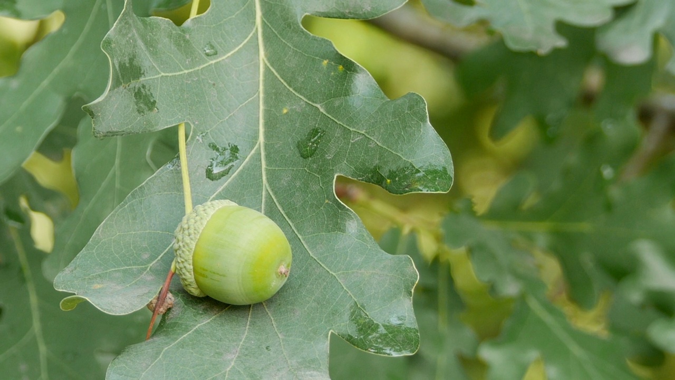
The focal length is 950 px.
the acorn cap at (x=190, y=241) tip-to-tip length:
0.018 meters
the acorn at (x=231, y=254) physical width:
0.020 meters
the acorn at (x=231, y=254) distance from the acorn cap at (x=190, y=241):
0.010 meters
